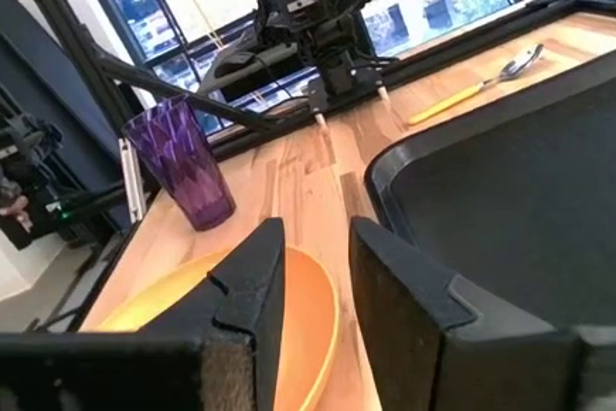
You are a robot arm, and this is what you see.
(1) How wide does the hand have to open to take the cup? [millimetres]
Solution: About 73 mm, judging by the image.
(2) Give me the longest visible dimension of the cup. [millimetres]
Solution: About 165 mm, I think.
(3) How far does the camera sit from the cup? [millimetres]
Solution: Around 546 mm.
